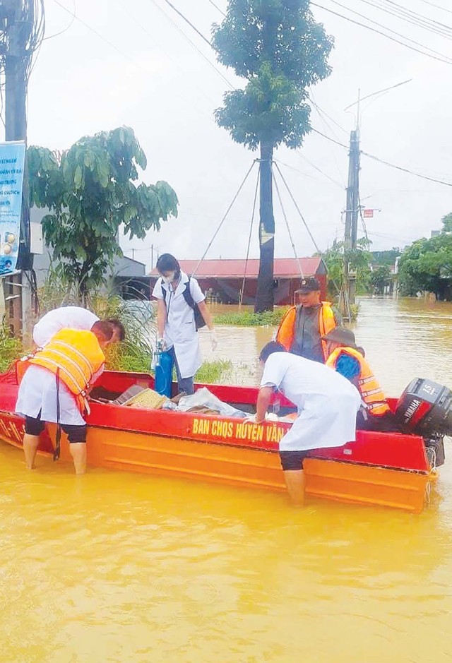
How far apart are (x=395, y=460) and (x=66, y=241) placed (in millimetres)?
5543

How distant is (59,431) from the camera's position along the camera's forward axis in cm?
486

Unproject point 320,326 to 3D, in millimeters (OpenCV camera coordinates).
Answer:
(866, -45, 5297)

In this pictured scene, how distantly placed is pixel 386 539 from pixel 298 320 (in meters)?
2.22

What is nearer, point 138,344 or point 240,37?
point 138,344

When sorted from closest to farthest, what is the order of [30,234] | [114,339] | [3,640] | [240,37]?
1. [3,640]
2. [114,339]
3. [30,234]
4. [240,37]

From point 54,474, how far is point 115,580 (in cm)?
187

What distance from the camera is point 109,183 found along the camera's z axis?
7500mm

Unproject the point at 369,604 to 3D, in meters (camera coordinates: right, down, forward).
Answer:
(0.77, 1.46, 3.09)

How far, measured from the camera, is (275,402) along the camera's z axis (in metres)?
5.54

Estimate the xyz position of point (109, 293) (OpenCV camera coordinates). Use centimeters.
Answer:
(-166, -54, 824)

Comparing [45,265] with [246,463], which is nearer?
[246,463]

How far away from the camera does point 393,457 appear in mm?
4078

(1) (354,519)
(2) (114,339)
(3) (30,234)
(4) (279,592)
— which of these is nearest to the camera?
(4) (279,592)

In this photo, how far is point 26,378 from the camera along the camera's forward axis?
4.76 meters

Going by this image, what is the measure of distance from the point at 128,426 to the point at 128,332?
3.48 m

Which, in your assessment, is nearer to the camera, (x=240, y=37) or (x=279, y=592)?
(x=279, y=592)

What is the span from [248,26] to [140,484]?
18.5 m

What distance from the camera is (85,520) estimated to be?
160 inches

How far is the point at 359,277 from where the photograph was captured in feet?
81.8

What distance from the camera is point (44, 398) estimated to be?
15.3 feet

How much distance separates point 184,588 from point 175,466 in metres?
1.61

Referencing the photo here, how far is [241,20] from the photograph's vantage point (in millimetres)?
19203
